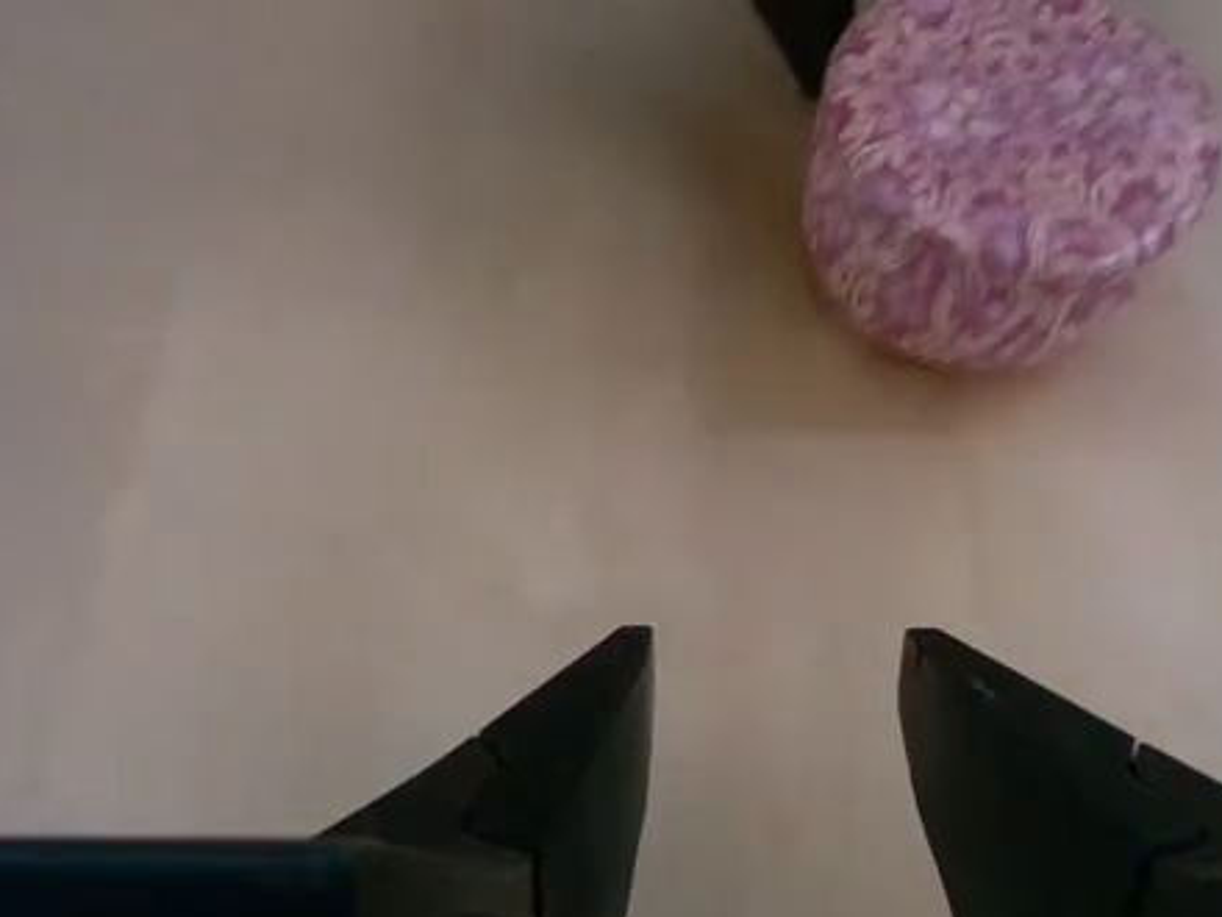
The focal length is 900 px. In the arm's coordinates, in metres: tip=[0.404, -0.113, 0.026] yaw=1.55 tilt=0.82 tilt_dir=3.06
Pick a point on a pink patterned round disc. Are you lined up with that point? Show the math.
Pink patterned round disc: pixel (1012, 140)
Where the gripper would land if it went straight down: (743, 729)
Error right in the picture ≈ 0.040 m
Error up in the picture ≈ 0.084 m
Picture right, in the arm's axes = (cos(yaw), sin(yaw)) = (cos(1.55), sin(1.55)) = (0.021, 1.000)
Picture up, in the arm's axes = (-sin(yaw), cos(yaw)) = (-1.000, 0.021)
Move = error right × picture right + error up × picture up = 0.040 × (0.021, 1.000) + 0.084 × (-1.000, 0.021) = (-0.083, 0.042) m
New position = tip + move = (0.404, -0.113) + (-0.083, 0.042) = (0.321, -0.071) m
Length of the move = √((-0.083)² + 0.042²) = 0.093 m
Lined up (within 0.02 m)? 0.093 ≥ 0.02, so no
